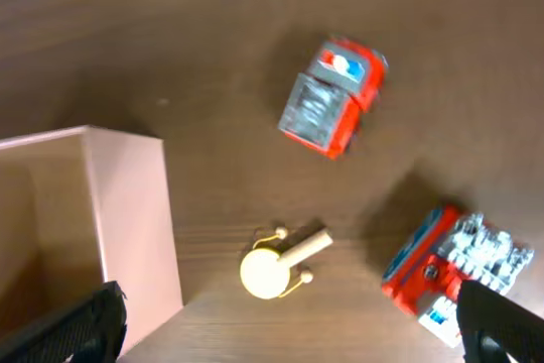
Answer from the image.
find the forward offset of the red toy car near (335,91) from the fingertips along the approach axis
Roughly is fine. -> 17 centimetres.
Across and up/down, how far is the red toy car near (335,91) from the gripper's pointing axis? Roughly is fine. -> Right 4 centimetres, then up 3 centimetres.
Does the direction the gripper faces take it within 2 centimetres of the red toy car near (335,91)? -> No.
